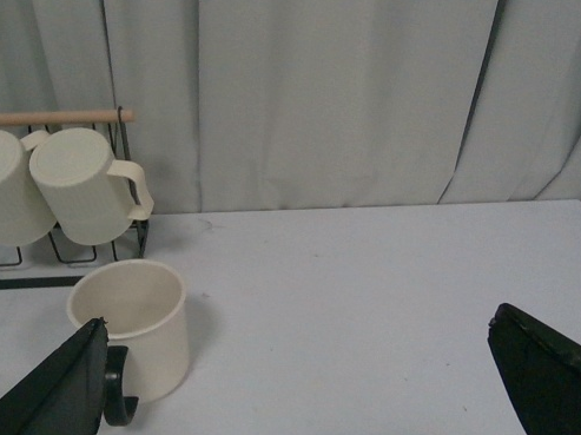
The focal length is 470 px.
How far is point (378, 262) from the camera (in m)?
0.557
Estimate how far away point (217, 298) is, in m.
0.500
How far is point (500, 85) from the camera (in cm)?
54.9
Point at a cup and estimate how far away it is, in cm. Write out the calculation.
Position in the image: (137, 295)
Opposite edges: (102, 267), (183, 376)
Size in pixels = √((183 − 102)² + (376 − 267)²) = 136 px
Physical size ≈ 11.6 cm
Distance = focal length × physical size / size in pixels = 470 × 11.6 / 136 = 40.1 cm
